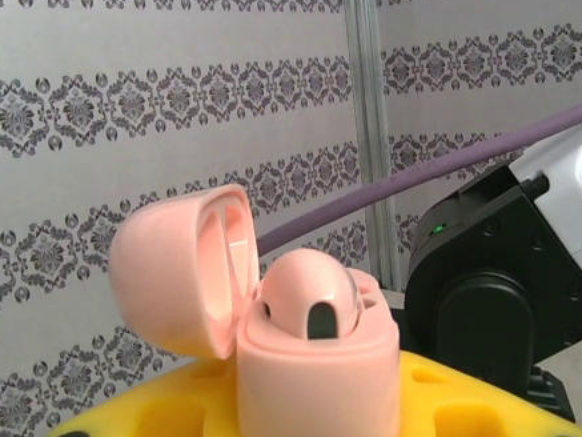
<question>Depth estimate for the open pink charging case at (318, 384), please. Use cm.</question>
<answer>5.8</answer>
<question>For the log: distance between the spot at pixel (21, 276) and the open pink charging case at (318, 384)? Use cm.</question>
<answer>51.8</answer>
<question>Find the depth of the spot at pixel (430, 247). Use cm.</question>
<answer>19.0</answer>
